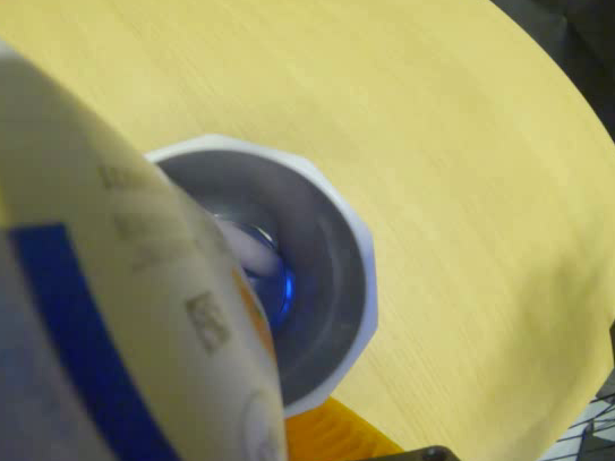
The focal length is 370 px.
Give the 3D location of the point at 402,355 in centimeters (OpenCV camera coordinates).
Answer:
(6.1, 8.5, 20.3)

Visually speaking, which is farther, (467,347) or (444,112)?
(444,112)

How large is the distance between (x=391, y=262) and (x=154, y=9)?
28.0 centimetres

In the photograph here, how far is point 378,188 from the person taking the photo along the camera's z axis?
222mm

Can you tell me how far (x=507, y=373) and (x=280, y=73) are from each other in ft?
0.98

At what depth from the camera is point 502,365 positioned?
0.22 metres

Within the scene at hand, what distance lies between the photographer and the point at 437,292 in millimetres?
218

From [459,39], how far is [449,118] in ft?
0.43

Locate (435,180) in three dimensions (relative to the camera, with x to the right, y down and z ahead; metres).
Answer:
(0.090, -0.037, 0.237)

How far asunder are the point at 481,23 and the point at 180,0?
332mm

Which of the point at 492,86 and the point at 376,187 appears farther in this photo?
the point at 492,86

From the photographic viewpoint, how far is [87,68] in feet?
0.64

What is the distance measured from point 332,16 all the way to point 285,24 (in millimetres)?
48

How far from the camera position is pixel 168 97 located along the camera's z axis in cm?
20.3

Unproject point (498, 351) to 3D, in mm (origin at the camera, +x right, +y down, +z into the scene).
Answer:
(145, 98, 222)

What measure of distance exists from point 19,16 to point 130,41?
14.2cm

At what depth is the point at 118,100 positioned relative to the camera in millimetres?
195

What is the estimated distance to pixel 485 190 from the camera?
0.815 feet

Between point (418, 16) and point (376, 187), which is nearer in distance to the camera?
point (376, 187)

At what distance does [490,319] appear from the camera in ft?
0.74

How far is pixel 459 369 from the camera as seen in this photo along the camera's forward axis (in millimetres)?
211
